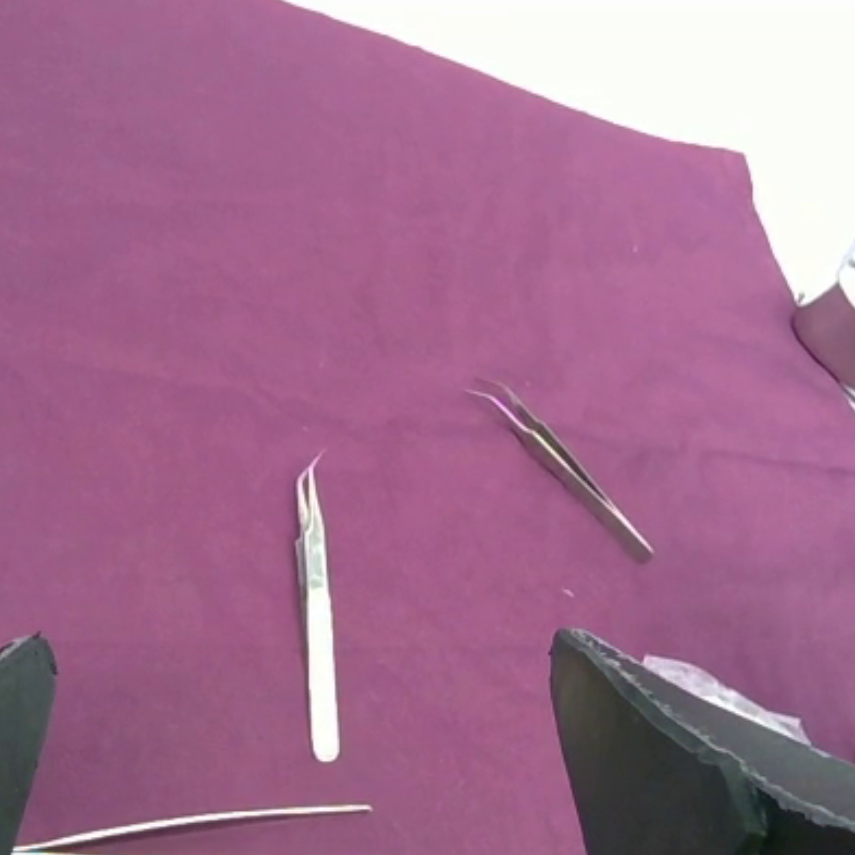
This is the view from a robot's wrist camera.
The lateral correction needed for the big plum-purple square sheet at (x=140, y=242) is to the left.
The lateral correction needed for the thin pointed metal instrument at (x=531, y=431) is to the right.
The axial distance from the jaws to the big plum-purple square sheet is 24.5 cm.
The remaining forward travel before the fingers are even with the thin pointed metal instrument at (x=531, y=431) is 21.3 cm.
